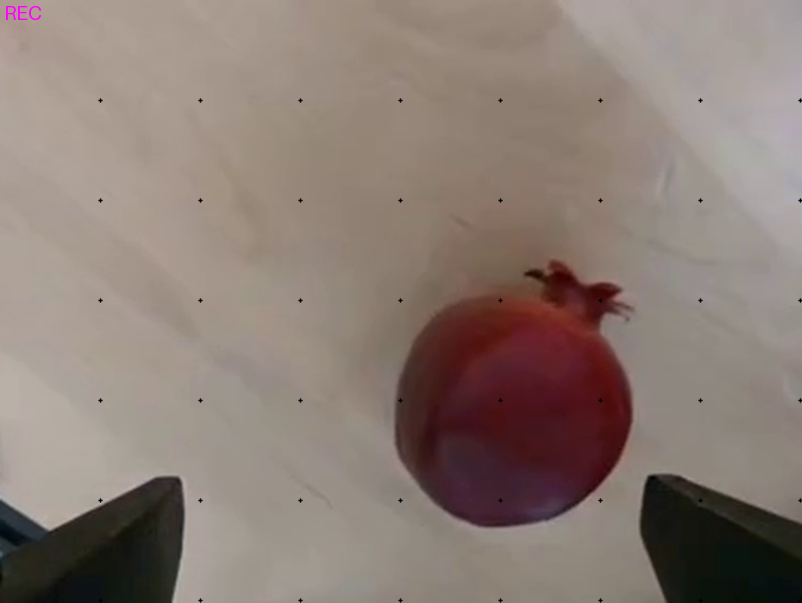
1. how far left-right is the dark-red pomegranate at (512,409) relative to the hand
Right: 1.9 cm.
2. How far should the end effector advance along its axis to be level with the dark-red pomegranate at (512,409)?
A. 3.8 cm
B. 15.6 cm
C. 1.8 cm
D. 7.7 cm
C
